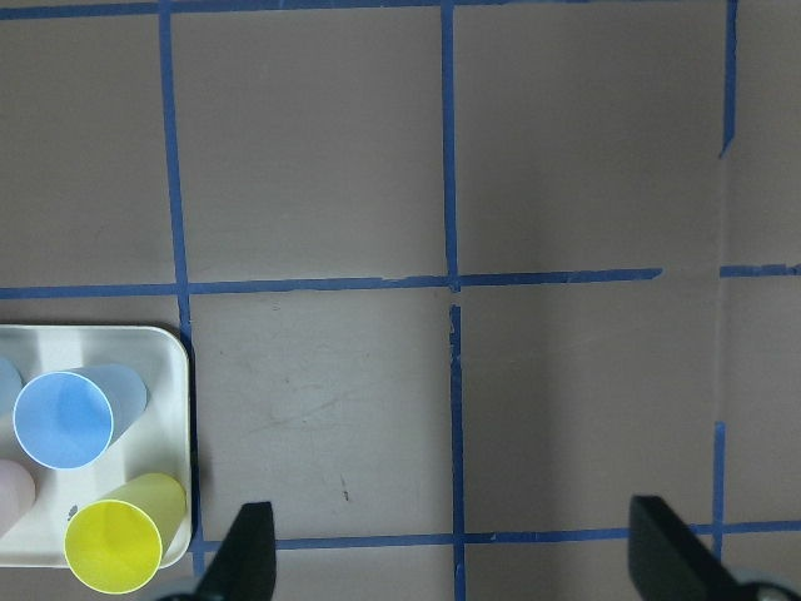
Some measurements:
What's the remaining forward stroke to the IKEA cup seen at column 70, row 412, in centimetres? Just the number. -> 31.6
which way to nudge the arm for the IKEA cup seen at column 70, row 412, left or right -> left
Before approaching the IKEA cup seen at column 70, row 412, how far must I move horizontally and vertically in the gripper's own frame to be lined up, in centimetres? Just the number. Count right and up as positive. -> [-29.3, -7.1]
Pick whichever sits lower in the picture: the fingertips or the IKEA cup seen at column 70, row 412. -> the fingertips
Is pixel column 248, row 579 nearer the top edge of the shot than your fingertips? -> no
